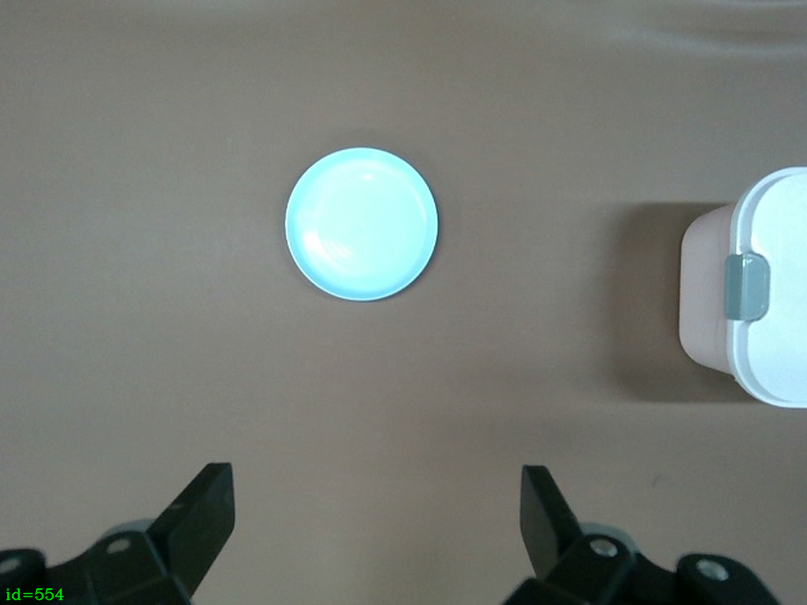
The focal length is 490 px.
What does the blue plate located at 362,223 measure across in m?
Best guess: 0.186 m.
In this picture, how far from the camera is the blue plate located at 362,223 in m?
Around 0.605 m.
